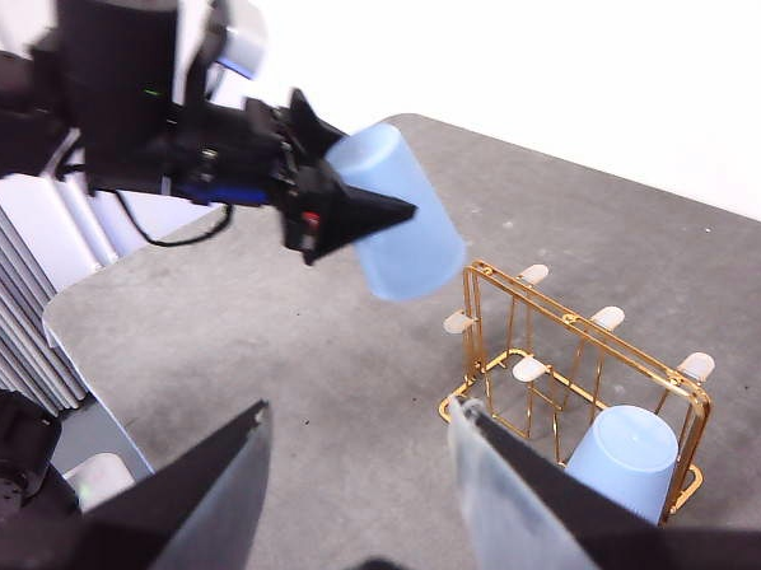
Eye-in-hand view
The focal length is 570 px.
The distance from the fingertips to the racked cup is 32 cm.
